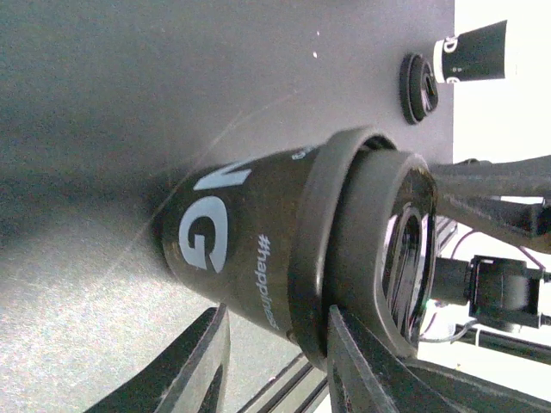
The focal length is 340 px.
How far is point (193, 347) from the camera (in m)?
0.067
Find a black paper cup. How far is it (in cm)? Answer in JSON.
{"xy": [480, 53], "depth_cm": 47.1}
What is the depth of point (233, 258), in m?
0.115
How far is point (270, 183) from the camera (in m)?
0.110
